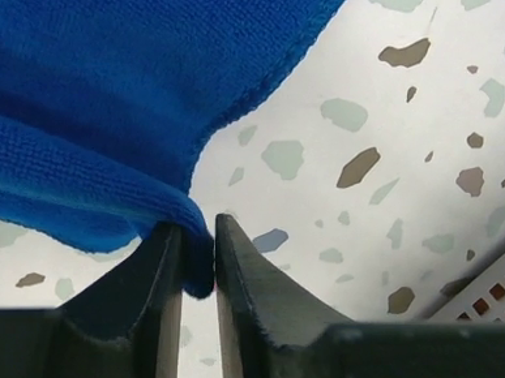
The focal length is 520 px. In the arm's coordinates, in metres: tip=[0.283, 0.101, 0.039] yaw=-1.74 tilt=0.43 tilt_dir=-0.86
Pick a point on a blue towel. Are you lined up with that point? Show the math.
Blue towel: pixel (24, 29)
Where the gripper would land: (198, 226)
Gap right in the picture ≈ -0.039 m
Gap up in the picture ≈ 0.056 m
Picture right, in the arm's axes = (cos(yaw), sin(yaw)) = (cos(-1.74), sin(-1.74)) = (-0.168, -0.986)
Picture up, in the arm's axes = (-sin(yaw), cos(yaw)) = (0.986, -0.168)
Move = gap right * picture right + gap up * picture up = -0.039 * (-0.168, -0.986) + 0.056 * (0.986, -0.168) = (0.062, 0.029) m
Goal = tip + move = (0.283, 0.101) + (0.062, 0.029) = (0.345, 0.130) m
Length of the move = sqrt(0.062^2 + 0.029^2) = 0.068 m
Lined up (within 0.02 m)? 0.068 >= 0.02, so no
